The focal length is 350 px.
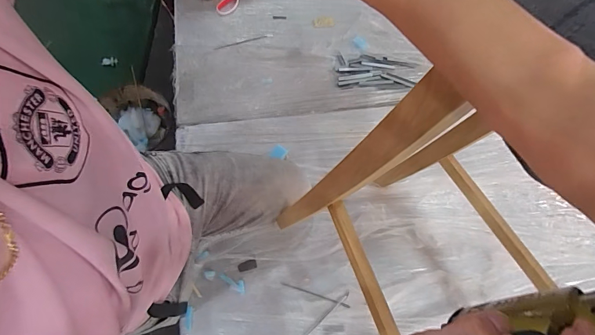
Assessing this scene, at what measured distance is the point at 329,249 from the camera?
84.5 centimetres

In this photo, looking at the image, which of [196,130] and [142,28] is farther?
[142,28]

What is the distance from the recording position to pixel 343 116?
972mm

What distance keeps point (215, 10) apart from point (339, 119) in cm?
51.7

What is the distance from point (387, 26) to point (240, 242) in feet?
2.472

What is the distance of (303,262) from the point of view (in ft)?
2.735

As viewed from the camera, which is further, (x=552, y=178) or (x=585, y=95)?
(x=552, y=178)

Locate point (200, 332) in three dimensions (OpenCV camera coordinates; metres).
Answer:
(-0.218, 0.371, 0.777)

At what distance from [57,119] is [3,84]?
0.037m

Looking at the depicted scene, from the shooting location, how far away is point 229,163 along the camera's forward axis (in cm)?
68.9

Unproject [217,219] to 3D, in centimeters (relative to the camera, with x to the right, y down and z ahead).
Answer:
(-15.9, 10.4, 69.3)

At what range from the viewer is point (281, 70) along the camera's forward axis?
99.9 centimetres

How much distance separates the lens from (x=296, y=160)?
0.915 metres

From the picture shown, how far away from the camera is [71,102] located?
0.821ft

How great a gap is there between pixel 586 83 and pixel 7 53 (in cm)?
31.2

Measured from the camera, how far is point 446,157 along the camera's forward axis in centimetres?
68.9

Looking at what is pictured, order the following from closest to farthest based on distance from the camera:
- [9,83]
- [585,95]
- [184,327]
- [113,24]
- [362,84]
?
[585,95], [9,83], [184,327], [362,84], [113,24]

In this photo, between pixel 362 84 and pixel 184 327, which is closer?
pixel 184 327

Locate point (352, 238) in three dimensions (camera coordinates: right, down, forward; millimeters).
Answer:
(88, 114, 556)

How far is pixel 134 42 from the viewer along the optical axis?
1771mm

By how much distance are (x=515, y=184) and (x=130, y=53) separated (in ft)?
5.815

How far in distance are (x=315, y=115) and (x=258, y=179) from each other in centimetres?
33.3

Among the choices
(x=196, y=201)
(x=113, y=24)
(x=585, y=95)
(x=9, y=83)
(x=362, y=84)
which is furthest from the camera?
(x=113, y=24)
